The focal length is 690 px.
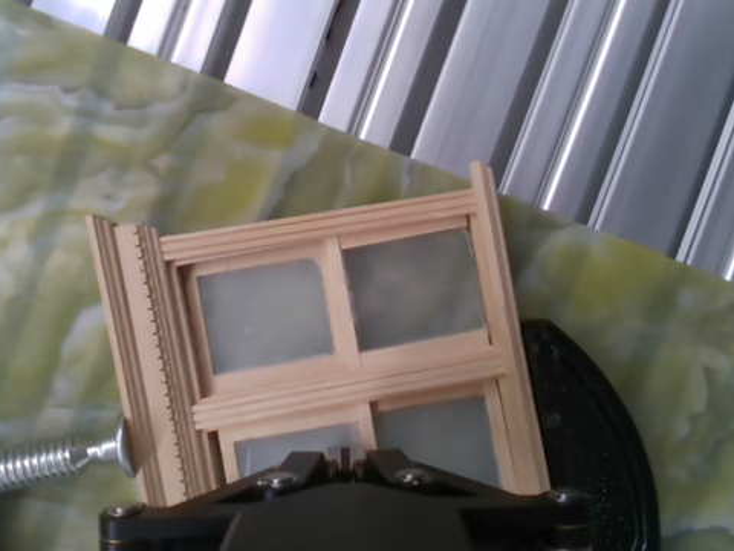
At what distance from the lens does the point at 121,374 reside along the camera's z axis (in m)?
0.246

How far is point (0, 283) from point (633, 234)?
0.821 feet

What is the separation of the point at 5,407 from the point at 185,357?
0.255 ft

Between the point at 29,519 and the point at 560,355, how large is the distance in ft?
0.701

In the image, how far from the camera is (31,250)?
0.878 feet

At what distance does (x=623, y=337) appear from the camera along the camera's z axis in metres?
0.278

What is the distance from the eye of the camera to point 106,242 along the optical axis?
0.247 m

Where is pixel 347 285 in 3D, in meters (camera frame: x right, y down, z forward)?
(-0.007, 0.004, 0.260)

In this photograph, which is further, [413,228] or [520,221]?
[520,221]

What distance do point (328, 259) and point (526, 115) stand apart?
0.099 meters

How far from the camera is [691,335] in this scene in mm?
280

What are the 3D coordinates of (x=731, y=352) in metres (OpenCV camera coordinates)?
(0.146, 0.031, 0.281)

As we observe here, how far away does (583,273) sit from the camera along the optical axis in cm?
27.7

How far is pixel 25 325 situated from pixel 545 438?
0.664ft

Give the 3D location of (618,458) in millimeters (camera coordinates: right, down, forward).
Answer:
(93, 68, 259)

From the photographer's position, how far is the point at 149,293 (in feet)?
0.815

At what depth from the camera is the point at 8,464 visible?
0.807 feet

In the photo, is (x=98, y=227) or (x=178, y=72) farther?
(x=178, y=72)

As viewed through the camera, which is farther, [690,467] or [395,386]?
[690,467]

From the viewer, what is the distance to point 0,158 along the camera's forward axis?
0.872 feet

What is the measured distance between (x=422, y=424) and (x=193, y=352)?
9.1 cm
